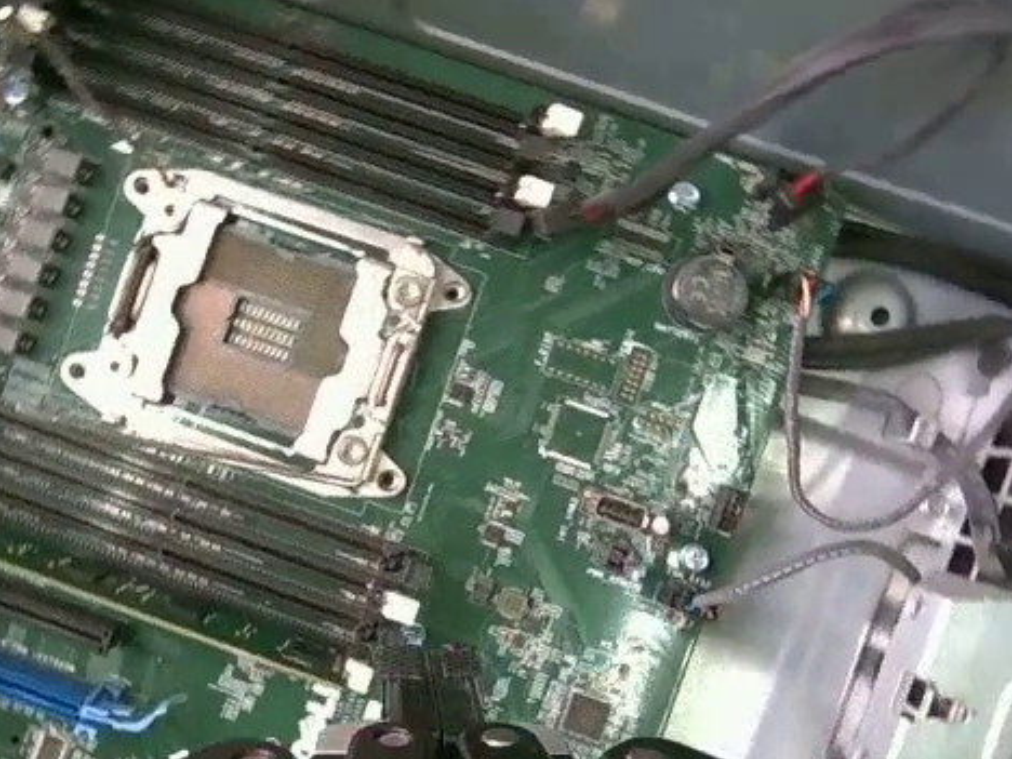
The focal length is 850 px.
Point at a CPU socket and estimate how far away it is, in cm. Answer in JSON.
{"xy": [262, 329], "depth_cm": 23.9}
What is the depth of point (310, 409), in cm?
23.7
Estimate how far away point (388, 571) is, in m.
0.23
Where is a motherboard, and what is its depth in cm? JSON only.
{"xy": [176, 364], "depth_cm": 23.9}
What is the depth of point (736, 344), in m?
0.24
